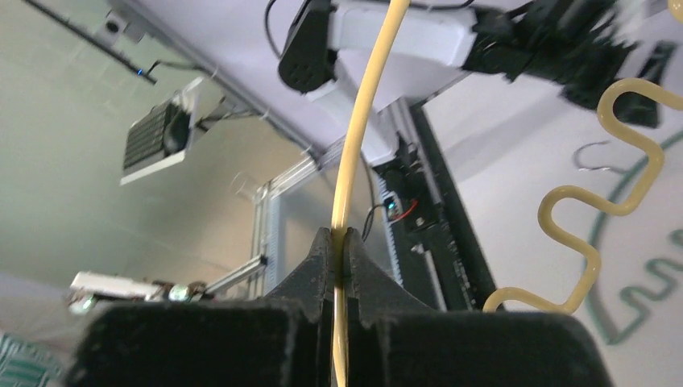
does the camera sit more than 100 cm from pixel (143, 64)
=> No.
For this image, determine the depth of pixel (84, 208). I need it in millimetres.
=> The camera is 1425 mm from pixel (84, 208).
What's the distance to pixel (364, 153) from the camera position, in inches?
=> Its depth is about 24.2 in.
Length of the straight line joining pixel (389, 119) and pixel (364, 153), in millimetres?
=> Roughly 336 mm in a straight line.
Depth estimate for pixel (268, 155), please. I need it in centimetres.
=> Maybe 122.3 cm.
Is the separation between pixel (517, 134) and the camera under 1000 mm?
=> Yes.
